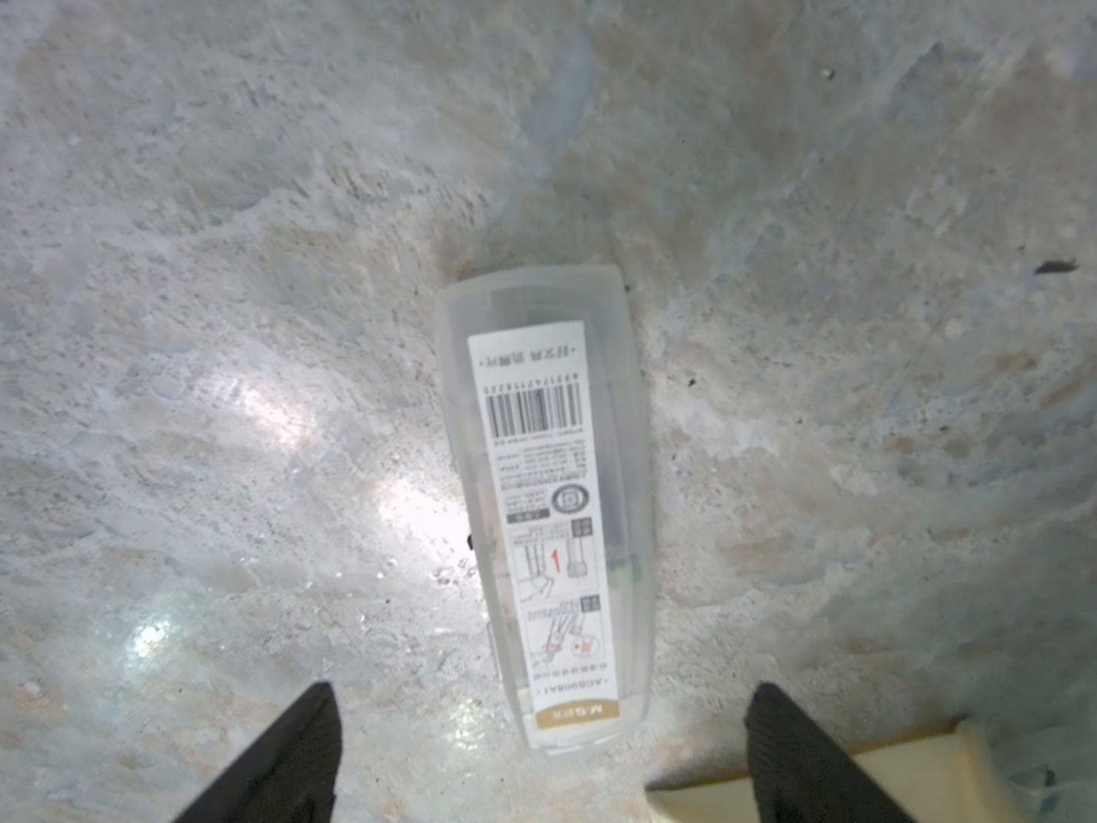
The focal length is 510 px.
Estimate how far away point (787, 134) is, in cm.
11.5
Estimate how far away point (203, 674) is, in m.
0.160
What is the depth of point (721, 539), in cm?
15.4
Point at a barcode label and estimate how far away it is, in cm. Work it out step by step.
Position in the image: (533, 411)
Opposite edges: (488, 417), (579, 404)
Size in the image = √((579 − 488)² + (417 − 404)²) = 92 px
True size ≈ 2.1 cm
Distance = focal length × true size / size in the image = 510 × 2.1 / 92 = 11.6 cm
